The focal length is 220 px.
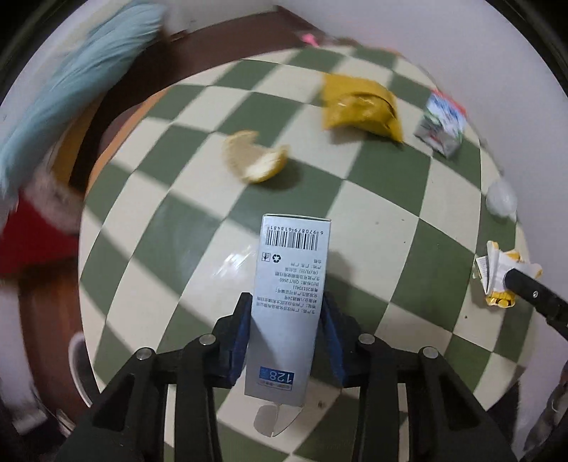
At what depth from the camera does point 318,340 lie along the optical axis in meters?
0.151

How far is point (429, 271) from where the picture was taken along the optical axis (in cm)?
15.9

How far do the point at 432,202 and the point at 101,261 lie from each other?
36.1 cm

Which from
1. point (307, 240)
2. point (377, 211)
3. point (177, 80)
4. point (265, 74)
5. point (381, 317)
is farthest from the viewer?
point (177, 80)

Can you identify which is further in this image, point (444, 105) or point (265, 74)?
point (265, 74)

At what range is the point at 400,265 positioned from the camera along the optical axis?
0.163 metres

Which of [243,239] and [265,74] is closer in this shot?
[243,239]

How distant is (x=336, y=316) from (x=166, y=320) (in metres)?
0.153

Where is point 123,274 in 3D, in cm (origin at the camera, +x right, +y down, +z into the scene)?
(-16.9, 3.4, 17.9)

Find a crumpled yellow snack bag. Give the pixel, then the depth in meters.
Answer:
(362, 107), 0.168 meters

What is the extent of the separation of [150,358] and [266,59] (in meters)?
0.377

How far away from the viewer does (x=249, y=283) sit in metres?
0.168

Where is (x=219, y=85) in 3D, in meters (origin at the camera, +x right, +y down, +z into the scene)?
(-0.093, -0.219, 0.239)

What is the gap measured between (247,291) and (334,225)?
3.47 inches

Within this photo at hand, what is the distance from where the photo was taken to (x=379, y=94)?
16.3cm

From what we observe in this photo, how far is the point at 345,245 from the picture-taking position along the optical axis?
17.0cm

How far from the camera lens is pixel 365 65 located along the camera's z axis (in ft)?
0.773

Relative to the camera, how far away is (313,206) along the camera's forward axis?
18.1cm

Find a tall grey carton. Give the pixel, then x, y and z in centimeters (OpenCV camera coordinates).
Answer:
(289, 295), at (0.2, 2.5, 10.1)

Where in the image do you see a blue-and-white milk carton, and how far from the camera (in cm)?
(442, 124), 16.3 cm

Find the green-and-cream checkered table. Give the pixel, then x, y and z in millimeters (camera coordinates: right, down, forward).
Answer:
(373, 213), at (75, -24, 175)
